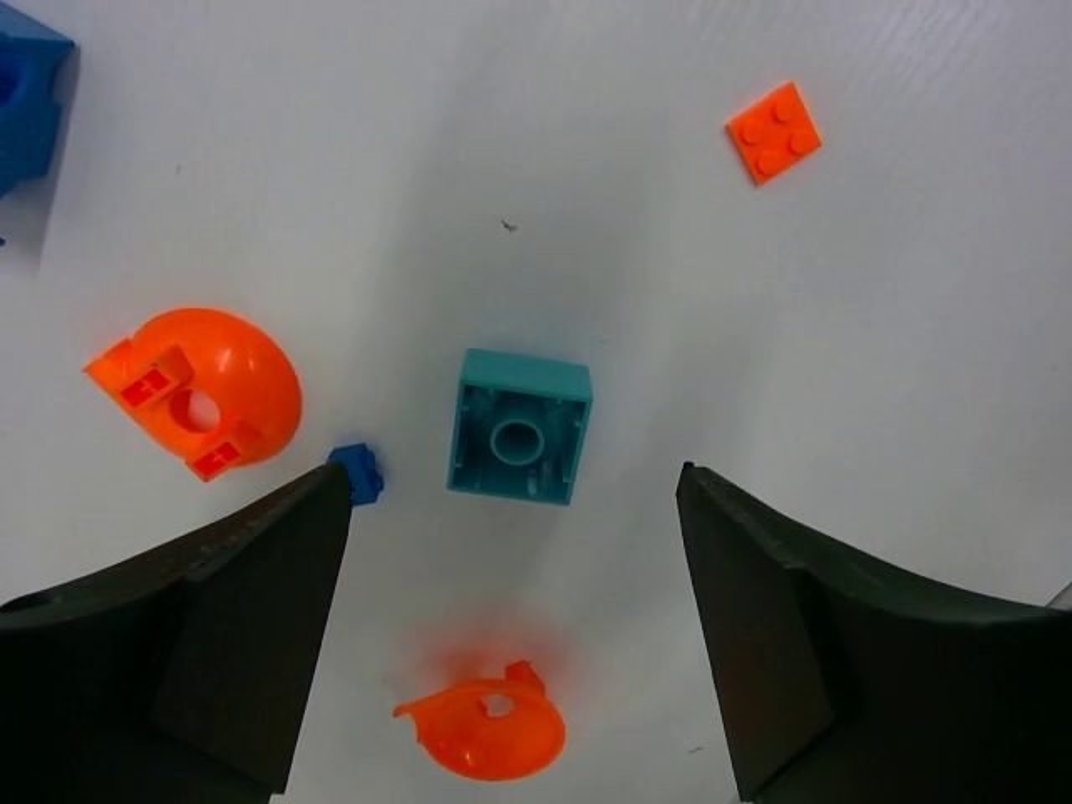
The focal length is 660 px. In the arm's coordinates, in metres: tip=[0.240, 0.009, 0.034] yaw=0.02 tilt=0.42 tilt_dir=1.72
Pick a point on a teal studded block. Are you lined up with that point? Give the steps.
Teal studded block: pixel (523, 406)
Where the gripper would land: (517, 452)
Gap right in the image ~ 0.001 m
Gap up in the image ~ 0.012 m
Image right, in the arm's axes = (cos(yaw), sin(yaw)) = (cos(0.02), sin(0.02)) = (1.000, 0.020)
Image up, in the arm's axes = (-sin(yaw), cos(yaw)) = (-0.020, 1.000)
Move = gap right * image right + gap up * image up = 0.001 * (1.000, 0.020) + 0.012 * (-0.020, 1.000) = (0.001, 0.012) m
New position = tip + move = (0.240, 0.009) + (0.001, 0.012) = (0.241, 0.021) m
Length of the move = sqrt(0.001**2 + 0.012**2) = 0.012 m
Lined up (within 0.02 m)? 0.012 < 0.02, so yes
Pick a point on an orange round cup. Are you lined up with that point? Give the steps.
Orange round cup: pixel (493, 729)
Where the gripper would land: (517, 452)
Gap right in the image ~ -0.013 m
Gap up in the image ~ -0.116 m
Image right, in the arm's axes = (cos(yaw), sin(yaw)) = (cos(0.02), sin(0.02)) = (1.000, 0.020)
Image up, in the arm's axes = (-sin(yaw), cos(yaw)) = (-0.020, 1.000)
Move = gap right * image right + gap up * image up = -0.013 * (1.000, 0.020) + (-0.116) * (-0.020, 1.000) = (-0.011, -0.116) m
New position = tip + move = (0.240, 0.009) + (-0.011, -0.116) = (0.229, -0.107) m
Length of the move = sqrt((-0.011)**2 + (-0.116)**2) = 0.117 m
Lined up (within 0.02 m)? 0.117 >= 0.02, so no
